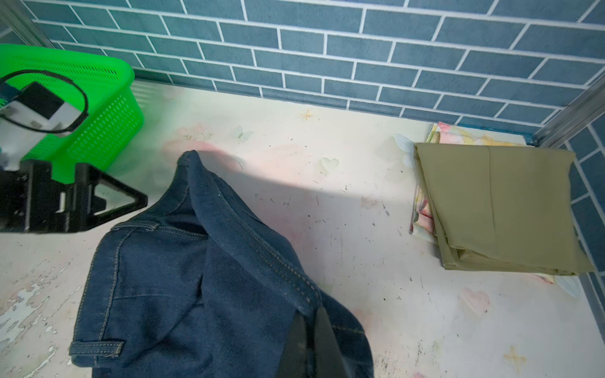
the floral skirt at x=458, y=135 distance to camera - 39.1 centimeters
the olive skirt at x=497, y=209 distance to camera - 31.7 centimeters
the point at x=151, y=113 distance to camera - 48.1 centimeters
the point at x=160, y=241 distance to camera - 25.6 centimeters
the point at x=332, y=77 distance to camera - 46.6 centimeters
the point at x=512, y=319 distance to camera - 28.8 centimeters
